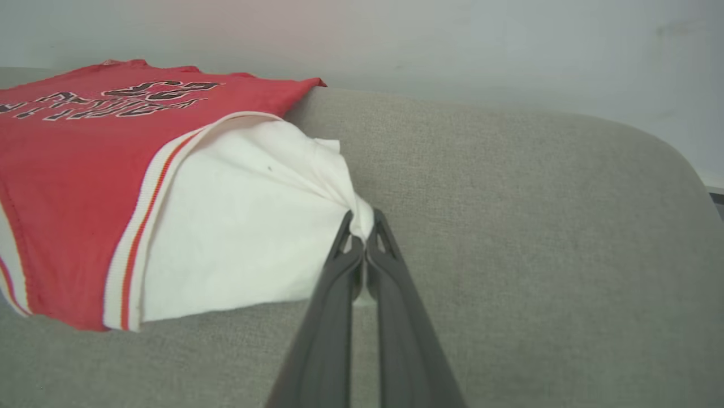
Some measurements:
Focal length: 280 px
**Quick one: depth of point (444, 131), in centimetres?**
27.7 centimetres

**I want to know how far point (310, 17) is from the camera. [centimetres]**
40.2 centimetres

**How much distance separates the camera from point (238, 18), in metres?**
0.416 metres

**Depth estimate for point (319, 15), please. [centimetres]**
39.7 centimetres

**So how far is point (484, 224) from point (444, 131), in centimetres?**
10.5 centimetres

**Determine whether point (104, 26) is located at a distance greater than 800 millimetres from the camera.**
no

